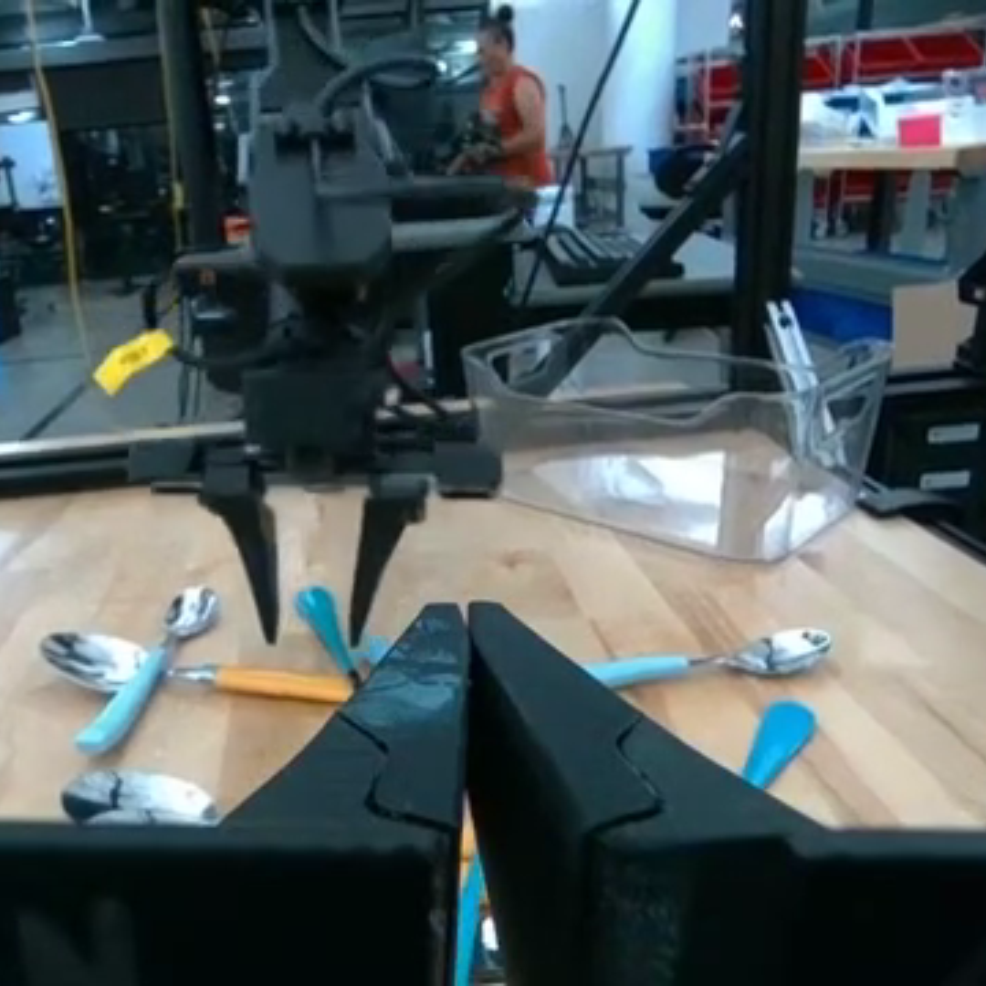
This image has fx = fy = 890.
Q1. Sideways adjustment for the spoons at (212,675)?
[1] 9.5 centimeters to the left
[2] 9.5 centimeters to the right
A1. 1

